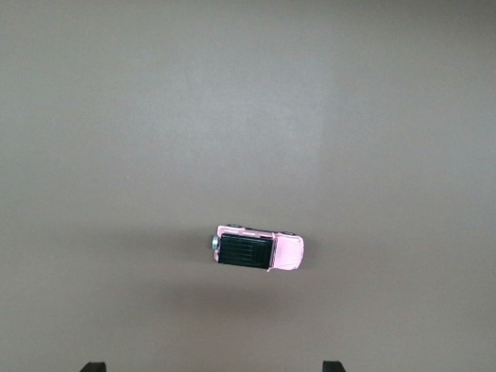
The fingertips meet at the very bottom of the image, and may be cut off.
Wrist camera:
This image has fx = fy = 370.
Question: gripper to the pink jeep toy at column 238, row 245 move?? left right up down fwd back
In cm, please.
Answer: Right: 1.0 cm; up: 1.3 cm; forward: 32.6 cm.

